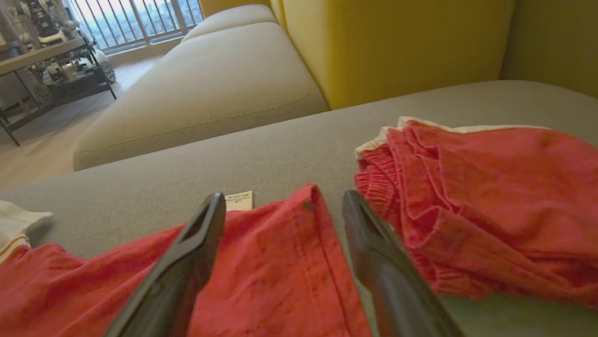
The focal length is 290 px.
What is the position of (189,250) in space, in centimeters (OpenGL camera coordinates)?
(-3.0, -2.2, -7.8)

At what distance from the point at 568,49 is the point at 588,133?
22.6 cm

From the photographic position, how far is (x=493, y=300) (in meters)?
0.162

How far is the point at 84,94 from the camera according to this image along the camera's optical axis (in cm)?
235.3

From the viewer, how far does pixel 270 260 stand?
193 mm

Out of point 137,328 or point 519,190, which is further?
point 519,190

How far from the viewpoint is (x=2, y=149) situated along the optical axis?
5.654 feet

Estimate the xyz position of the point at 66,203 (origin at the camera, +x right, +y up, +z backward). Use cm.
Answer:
(-26.6, -4.0, -31.5)

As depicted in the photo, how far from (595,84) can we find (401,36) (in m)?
0.271

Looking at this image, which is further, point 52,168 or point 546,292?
point 52,168

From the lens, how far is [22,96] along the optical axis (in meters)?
2.412

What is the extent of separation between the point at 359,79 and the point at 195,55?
28.35 inches

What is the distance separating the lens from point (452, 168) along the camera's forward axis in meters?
0.196

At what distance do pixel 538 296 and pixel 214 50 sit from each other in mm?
1085

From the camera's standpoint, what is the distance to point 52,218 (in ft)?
0.937

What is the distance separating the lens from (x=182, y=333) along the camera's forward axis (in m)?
0.067

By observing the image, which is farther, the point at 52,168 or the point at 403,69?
the point at 52,168
